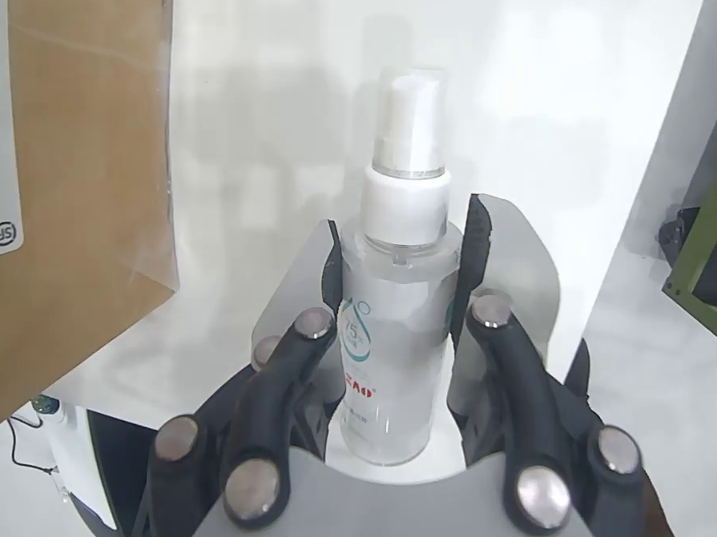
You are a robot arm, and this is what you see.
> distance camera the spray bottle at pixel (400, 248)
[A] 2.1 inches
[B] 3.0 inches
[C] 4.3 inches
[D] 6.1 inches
C
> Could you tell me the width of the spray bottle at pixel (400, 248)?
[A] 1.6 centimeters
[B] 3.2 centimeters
B
